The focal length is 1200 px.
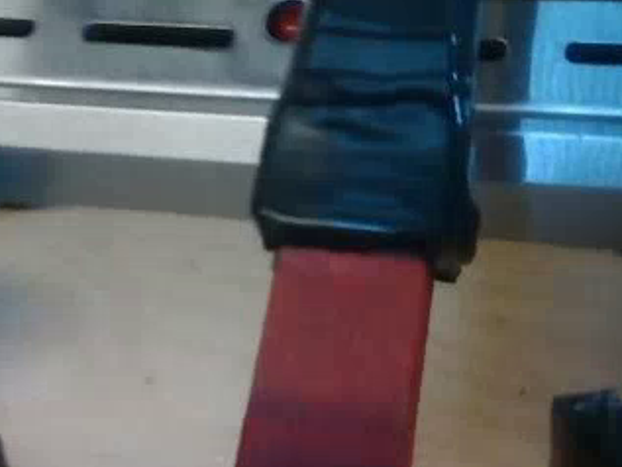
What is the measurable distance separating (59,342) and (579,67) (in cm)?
15.4

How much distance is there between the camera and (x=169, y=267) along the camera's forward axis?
32.1 centimetres

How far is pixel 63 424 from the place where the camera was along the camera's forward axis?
0.314 m

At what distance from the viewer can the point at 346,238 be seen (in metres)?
0.144

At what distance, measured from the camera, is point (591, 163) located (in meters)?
0.254

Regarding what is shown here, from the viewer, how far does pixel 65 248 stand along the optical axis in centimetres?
32.7

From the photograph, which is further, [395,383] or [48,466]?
[48,466]

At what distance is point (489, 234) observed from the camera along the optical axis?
0.281 m

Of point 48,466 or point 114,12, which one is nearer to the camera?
point 114,12

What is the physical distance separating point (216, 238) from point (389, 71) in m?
0.177

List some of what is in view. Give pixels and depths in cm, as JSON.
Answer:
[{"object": "steel espresso machine", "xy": [4, 116], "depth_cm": 27.9}, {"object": "table", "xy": [103, 371], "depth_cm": 31.6}, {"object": "dark-handled metal holder", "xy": [377, 38], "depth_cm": 15.0}]

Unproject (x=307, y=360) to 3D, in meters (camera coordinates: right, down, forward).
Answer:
(0.000, 0.015, 0.144)

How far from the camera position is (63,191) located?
296 mm

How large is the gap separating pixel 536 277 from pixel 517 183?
51mm

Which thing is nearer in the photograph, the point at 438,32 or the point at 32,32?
the point at 438,32

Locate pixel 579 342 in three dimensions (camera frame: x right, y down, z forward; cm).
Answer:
(6.6, 2.7, 29.7)

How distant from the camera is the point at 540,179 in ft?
0.843

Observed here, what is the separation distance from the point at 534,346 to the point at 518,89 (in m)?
0.073
